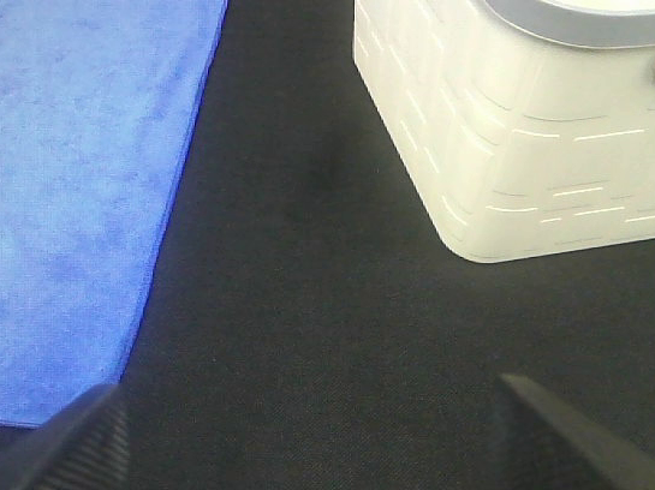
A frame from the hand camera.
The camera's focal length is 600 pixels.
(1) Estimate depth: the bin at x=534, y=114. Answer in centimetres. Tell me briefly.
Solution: 33.5 centimeters.
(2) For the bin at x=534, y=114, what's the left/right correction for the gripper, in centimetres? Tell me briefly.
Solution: For the bin at x=534, y=114: 13.3 centimeters to the right.
